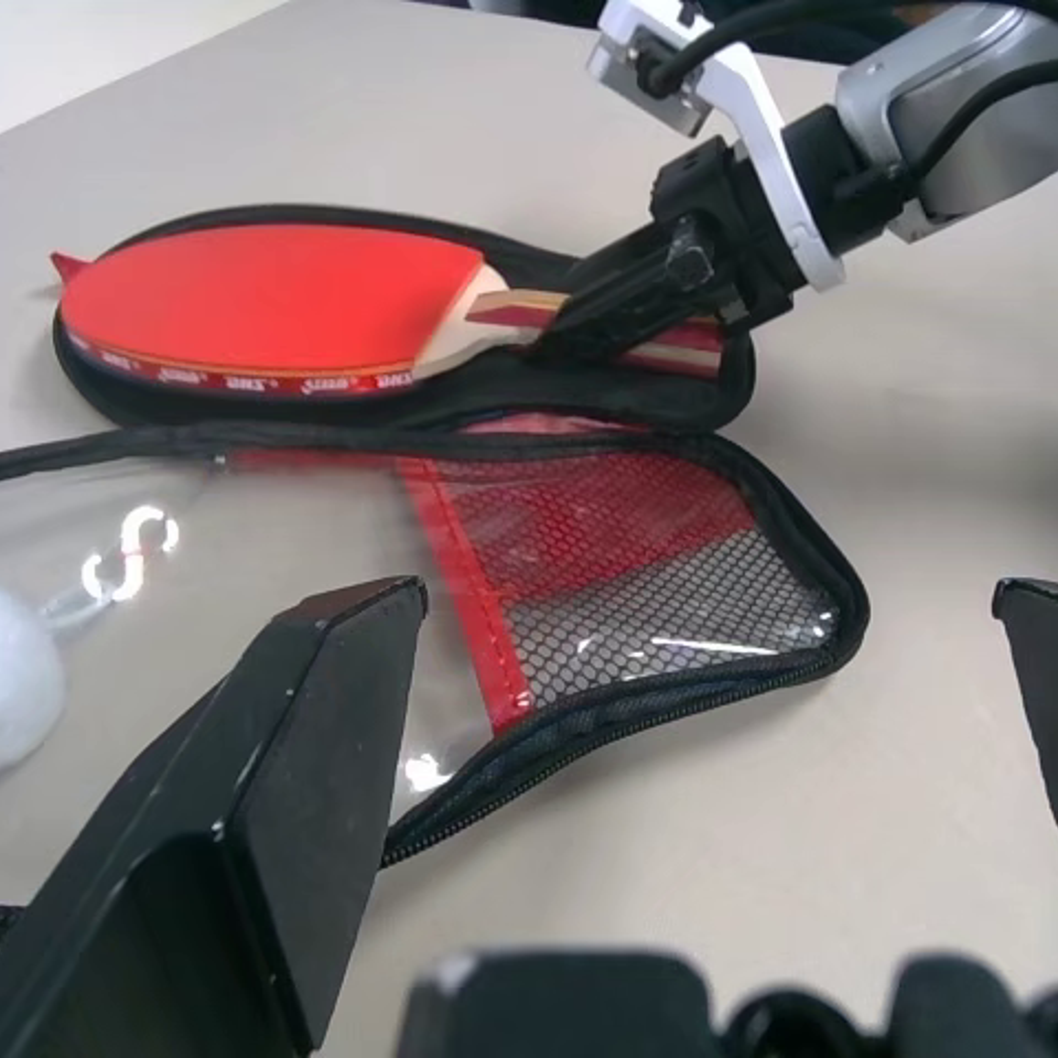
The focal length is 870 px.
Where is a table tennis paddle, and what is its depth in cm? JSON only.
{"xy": [331, 340], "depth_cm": 31.4}
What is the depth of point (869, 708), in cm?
24.6
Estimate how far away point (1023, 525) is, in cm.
30.3
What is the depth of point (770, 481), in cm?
29.1
